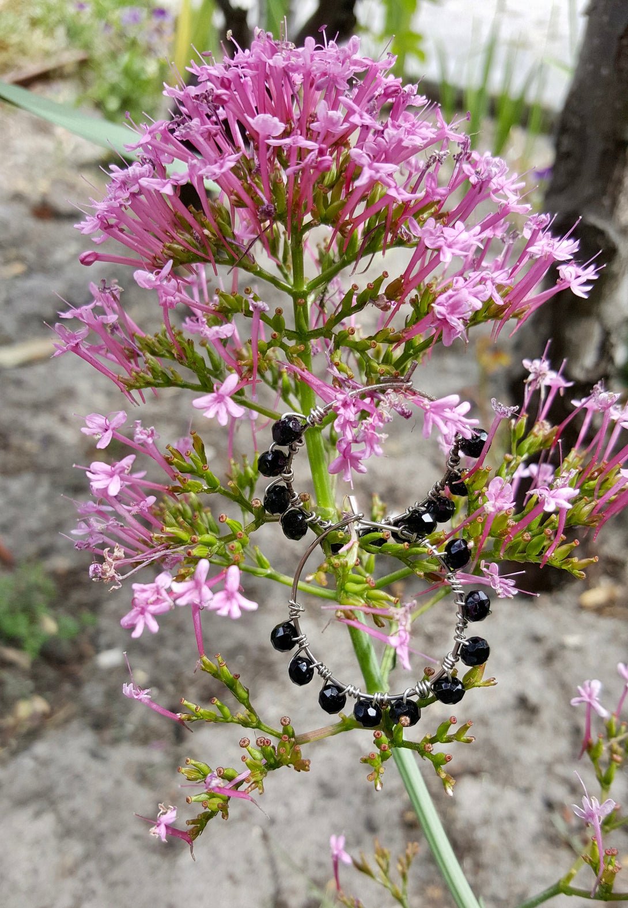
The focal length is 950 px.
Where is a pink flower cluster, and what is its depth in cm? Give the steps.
Location: (330, 182)
Edge pixels: (112, 167), (574, 243)
Size in pixels = √((574 − 112)² + (243 − 167)²) = 468 px
Real size ≈ 6.3 cm
Depth = focal length × real size ÷ size in pixels = 950 × 6.3 ÷ 468 = 12.8 cm
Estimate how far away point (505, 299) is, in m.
0.135
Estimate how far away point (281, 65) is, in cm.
12.0
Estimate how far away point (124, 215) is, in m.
0.130
